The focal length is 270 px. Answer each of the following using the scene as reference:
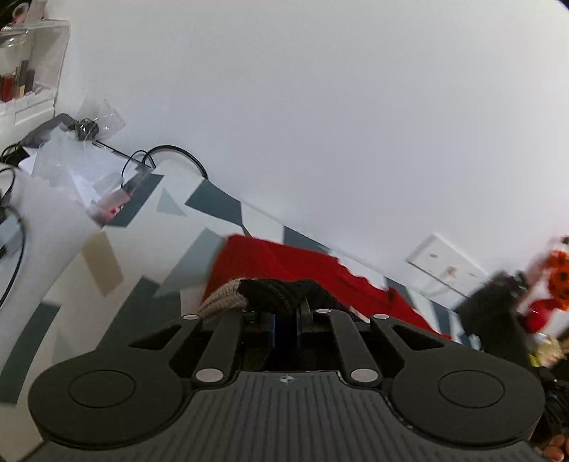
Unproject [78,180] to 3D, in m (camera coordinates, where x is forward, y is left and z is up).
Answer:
(0.327, 0.336, 0.088)

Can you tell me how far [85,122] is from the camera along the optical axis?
1.312 ft

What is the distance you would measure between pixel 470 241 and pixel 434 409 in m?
0.65

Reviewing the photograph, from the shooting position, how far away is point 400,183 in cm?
47.8

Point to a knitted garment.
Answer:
(280, 290)

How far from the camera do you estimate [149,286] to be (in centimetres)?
29.6

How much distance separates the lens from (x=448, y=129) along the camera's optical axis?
1.296 feet

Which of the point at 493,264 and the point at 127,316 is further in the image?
the point at 493,264

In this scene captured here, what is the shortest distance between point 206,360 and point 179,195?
41.6 cm

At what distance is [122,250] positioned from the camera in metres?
0.30

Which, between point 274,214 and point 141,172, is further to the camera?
point 274,214

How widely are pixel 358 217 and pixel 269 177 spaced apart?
0.20m

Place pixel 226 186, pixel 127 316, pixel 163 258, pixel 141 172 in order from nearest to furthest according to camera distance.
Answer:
pixel 127 316
pixel 163 258
pixel 141 172
pixel 226 186

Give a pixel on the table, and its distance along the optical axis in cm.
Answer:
(117, 227), 32.3 cm

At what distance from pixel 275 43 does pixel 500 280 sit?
2.704 ft

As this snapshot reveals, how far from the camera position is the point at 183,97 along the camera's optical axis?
41.1cm

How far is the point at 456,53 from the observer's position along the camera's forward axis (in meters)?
0.30

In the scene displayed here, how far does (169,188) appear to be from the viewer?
432 millimetres

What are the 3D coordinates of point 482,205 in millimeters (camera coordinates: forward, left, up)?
(479, -444, 67)
